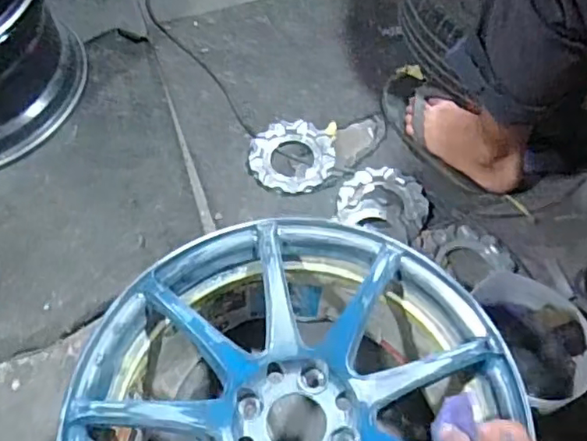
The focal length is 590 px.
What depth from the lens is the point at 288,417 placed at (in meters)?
0.735

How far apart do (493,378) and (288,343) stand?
0.207m

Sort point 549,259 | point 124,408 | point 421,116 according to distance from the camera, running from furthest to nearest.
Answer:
point 421,116
point 549,259
point 124,408

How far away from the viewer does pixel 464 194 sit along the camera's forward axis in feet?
3.024

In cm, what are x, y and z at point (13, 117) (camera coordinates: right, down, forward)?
(-46.3, -17.0, 98.3)

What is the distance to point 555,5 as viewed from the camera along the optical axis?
58.9 centimetres

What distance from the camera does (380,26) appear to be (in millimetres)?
1131

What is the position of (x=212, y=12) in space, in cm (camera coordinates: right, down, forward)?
(-16.0, -41.1, 117.1)

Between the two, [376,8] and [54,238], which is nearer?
[54,238]

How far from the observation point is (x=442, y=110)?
0.970 m

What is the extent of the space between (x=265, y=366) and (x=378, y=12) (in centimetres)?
79.9

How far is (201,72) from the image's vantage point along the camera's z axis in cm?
107.7

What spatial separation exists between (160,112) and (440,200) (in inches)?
19.43

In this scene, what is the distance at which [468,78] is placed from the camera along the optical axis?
73.8cm

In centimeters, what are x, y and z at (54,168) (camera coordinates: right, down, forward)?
(-39.0, -8.5, 97.1)

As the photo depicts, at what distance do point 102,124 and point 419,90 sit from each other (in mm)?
535

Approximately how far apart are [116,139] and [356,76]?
0.434m

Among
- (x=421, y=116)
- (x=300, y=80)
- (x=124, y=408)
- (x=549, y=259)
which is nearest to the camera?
(x=124, y=408)

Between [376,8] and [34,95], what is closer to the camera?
[34,95]

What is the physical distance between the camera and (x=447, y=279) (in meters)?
0.631

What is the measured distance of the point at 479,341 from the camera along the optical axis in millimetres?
599

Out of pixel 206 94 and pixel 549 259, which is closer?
pixel 549 259

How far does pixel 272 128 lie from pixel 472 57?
14.42 inches
